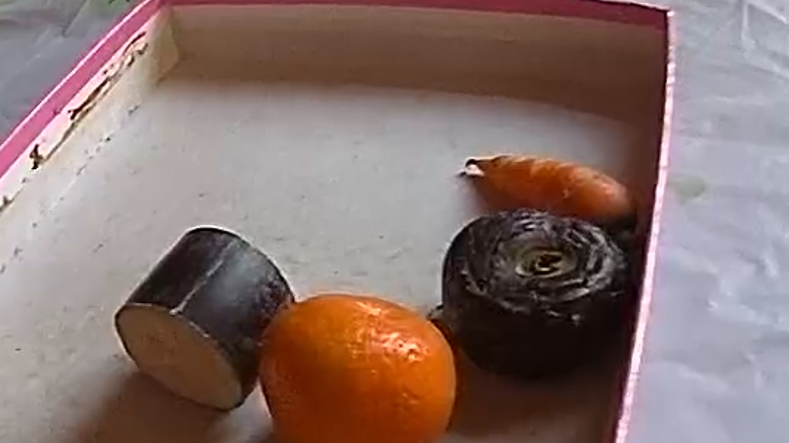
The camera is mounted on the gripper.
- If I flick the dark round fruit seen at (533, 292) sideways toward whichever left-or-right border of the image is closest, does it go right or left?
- right
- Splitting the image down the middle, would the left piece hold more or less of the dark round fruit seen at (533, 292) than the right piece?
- less
